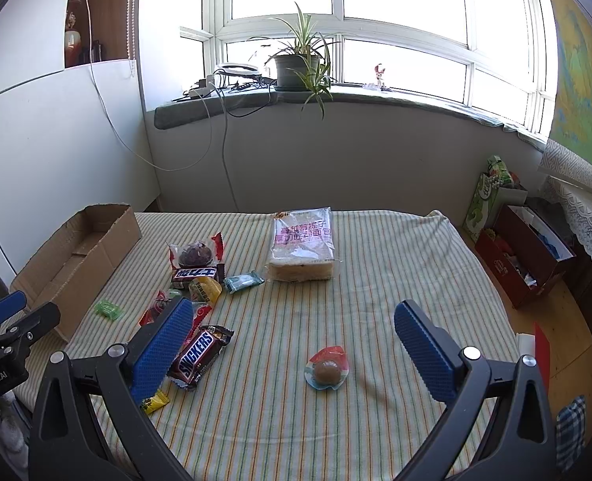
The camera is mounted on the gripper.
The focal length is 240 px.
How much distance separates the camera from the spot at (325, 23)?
92.7 cm from the camera.
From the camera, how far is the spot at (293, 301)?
About 28.2 cm.
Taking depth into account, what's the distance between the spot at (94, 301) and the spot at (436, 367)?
Close to 39.8 cm.
